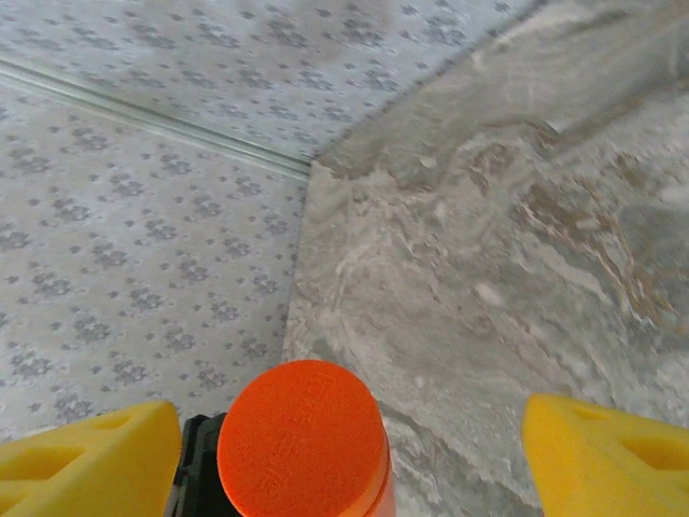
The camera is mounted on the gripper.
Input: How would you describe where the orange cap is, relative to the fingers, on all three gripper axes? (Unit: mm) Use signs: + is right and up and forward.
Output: -13, -31, 17
